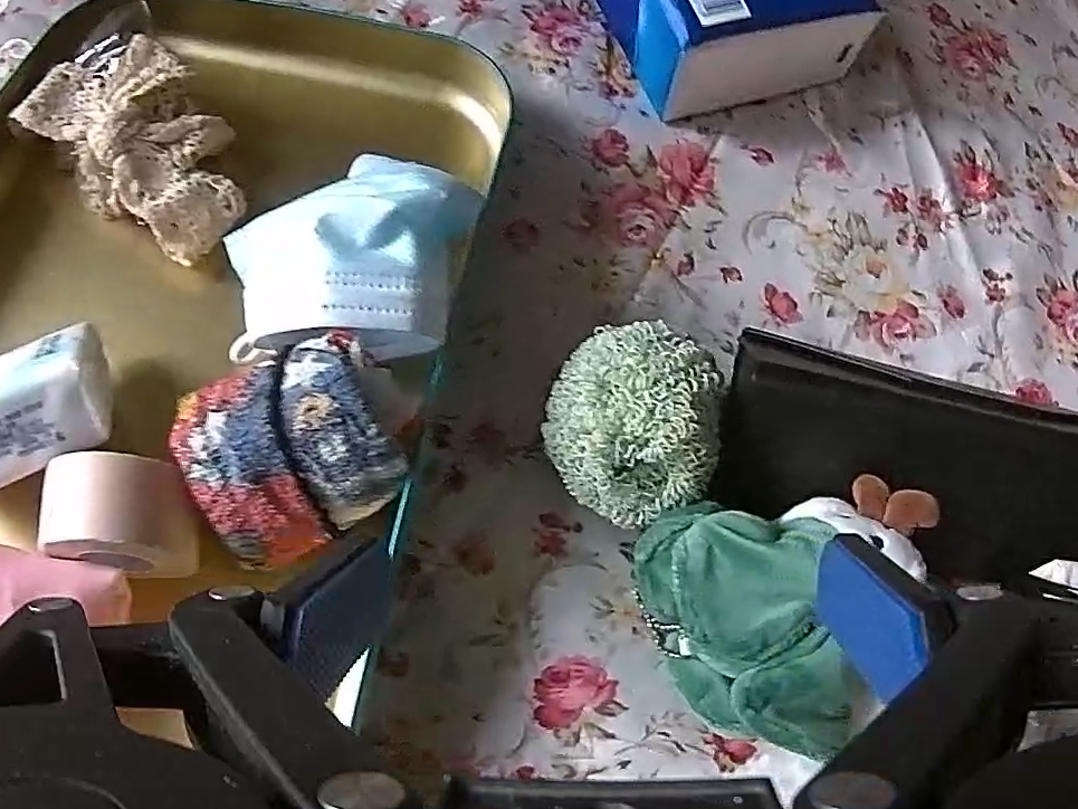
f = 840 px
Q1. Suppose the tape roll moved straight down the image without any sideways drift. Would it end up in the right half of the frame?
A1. No

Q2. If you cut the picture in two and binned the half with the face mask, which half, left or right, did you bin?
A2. Left

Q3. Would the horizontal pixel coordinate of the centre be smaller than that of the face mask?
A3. No

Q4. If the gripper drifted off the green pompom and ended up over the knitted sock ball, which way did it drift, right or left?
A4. Left

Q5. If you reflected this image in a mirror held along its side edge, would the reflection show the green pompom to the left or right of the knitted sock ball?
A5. Left

